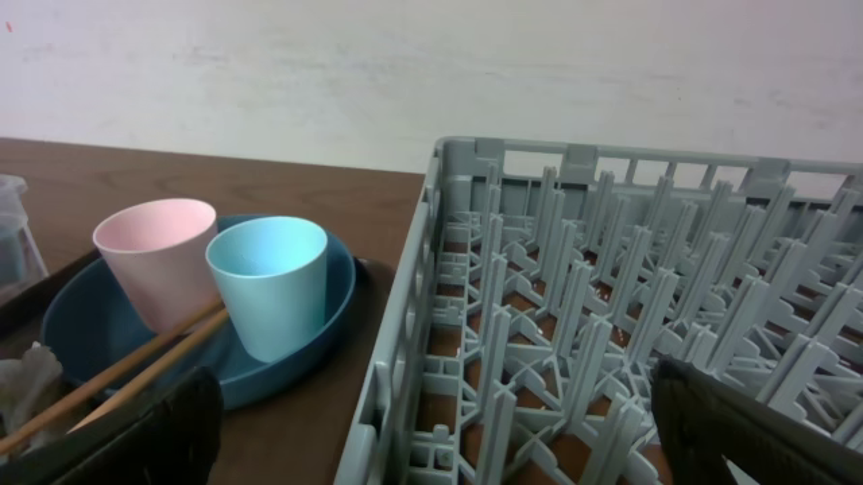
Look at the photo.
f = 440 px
1. Hand placement for shoving the light-blue cup toward the gripper: right or left side of it, from the camera's view?
Left.
2. If the gripper moved right, as seen from its wrist camera, would that carry it toward the light-blue cup?
No.
